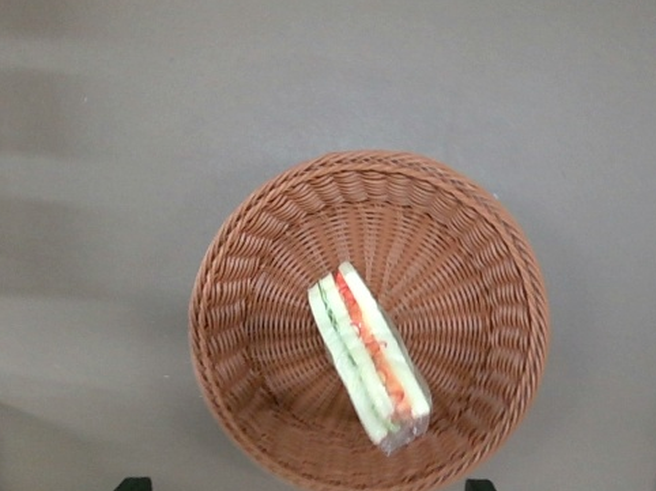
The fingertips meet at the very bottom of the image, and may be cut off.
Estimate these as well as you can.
(1) how far up or down should you move the gripper, in its own frame, to line up on the round reddish-brown wicker basket at x=444, y=259?
A: up: 2.1 inches
B: down: 2.1 inches
Solution: A: up: 2.1 inches
(2) What's the distance to the round reddish-brown wicker basket at x=444, y=259 from the camera position?
A: 10.2 inches
B: 5.8 inches
C: 32.2 inches
D: 18.2 inches
Solution: D: 18.2 inches
(3) is the round reddish-brown wicker basket at x=444, y=259 on the gripper's right side
A: No
B: Yes
Solution: B: Yes
